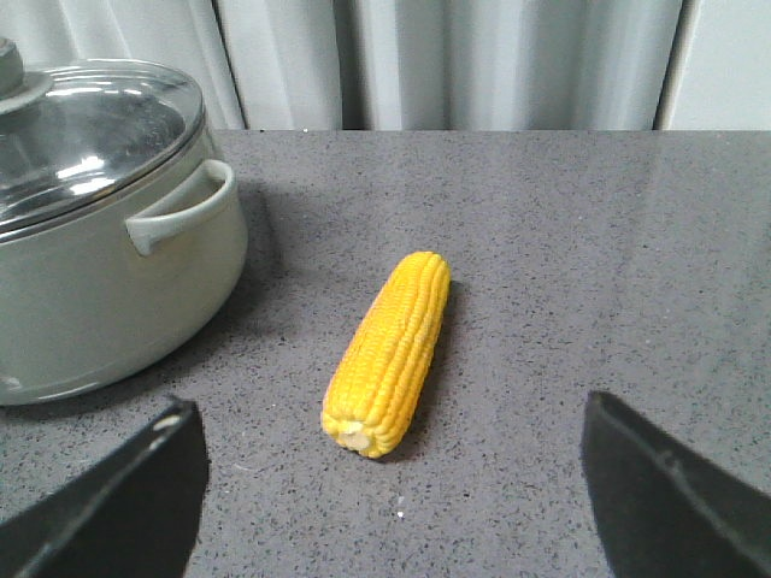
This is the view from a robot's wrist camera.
Q1. How far must I push the gripper forward so the fingertips line up with the pot at pixel <124, 225>?
(A) 34.9cm
(B) 20.5cm
(C) 7.1cm
(D) 12.1cm
A1. B

Q2. What's the remaining forward stroke to the corn at pixel <370, 400>?
(A) 27.7cm
(B) 17.2cm
A2. B

Q3. does the gripper need to shift right to line up with the pot at pixel <124, 225>
(A) No
(B) Yes
A3. A

